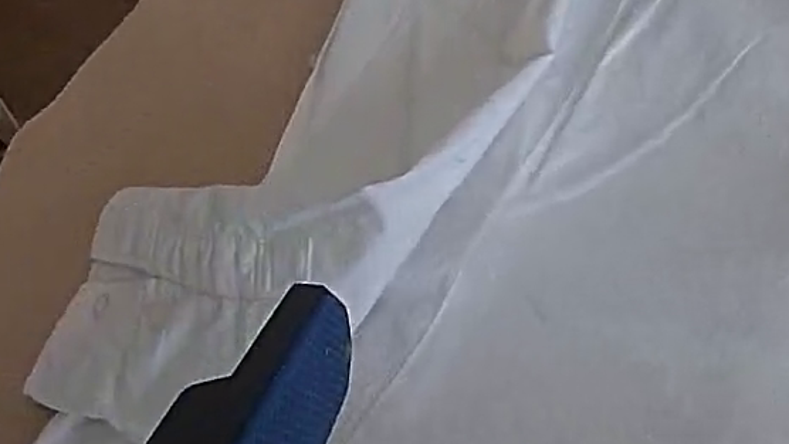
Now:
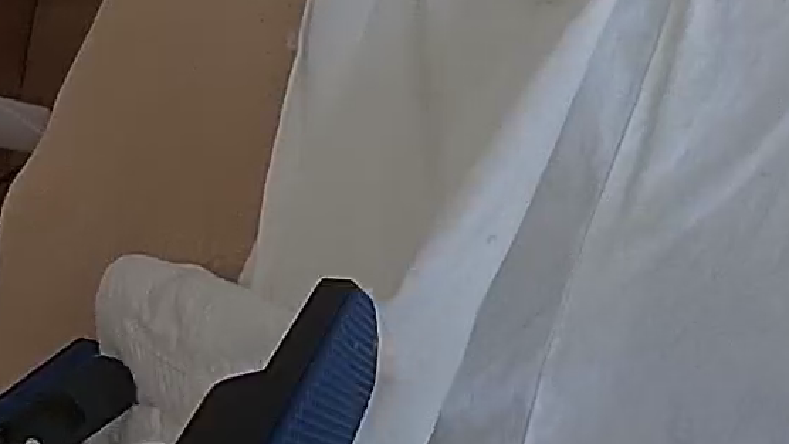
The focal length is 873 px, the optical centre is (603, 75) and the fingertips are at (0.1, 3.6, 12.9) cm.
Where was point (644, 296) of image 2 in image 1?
[530, 232]
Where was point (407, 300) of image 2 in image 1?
[379, 216]
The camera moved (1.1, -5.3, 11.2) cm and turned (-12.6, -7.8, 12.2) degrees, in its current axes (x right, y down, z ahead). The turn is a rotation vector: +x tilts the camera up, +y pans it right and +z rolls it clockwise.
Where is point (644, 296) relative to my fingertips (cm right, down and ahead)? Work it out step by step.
Match in image 1: (530, 232)
Lens distortion: small
Without the rotation = (530, 232) rotated by (12.6, 7.8, -12.2) degrees = (663, 39)
Shift in y = 39 - 296 = -257 px
Pixels from centre = 39 - 75 = -36 px
Depth = (focal length * move down - pixels from centre * move ahead) / shift = (873 * (-5.3) - (-36) * 11.2) / (-257) = (-4626.9 - (-403.2)) / (-257) = -4223.7 / (-257) = 16.4 cm
Right of the camera = (x - centre x) * depth / focal length = (644 - 603) * 16.4 / 873 = 0.8 cm
Down from the camera = (y - centre y) * depth / focal length = (296 - 75) * 16.4 / 873 = 4.2 cm
Offset = (right, down, depth) - fingertips = (0.8, 4.2, 16.4) - (0.1, 3.6, 12.9) = (0.7, 0.6, 3.5) cm
Between the fingers? no
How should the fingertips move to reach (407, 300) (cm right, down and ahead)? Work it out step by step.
Match in image 1: (379, 216)
Lens distortion: small
Without the rotation = (379, 216) rotated by (12.6, 7.8, -12.2) degrees = (517, 53)
Shift in y = 53 - 300 = -247 px
Pixels from centre = 53 - 75 = -22 px
Depth = (focal length * move down - pixels from centre * move ahead) / shift = (873 * (-5.3) - (-22) * 11.2) / (-247) = (-4626.9 - (-246.4)) / (-247) = -4380.5 / (-247) = 17.7 cm
Right of the camera ~ -4.1 cm
Down from the camera ~ 4.8 cm
Offset = (right, down, depth) - fingertips = (-4.1, 4.8, 17.7) - (0.1, 3.6, 12.9) = (-4.2, 1.2, 4.8) cm
Between the fingers? no
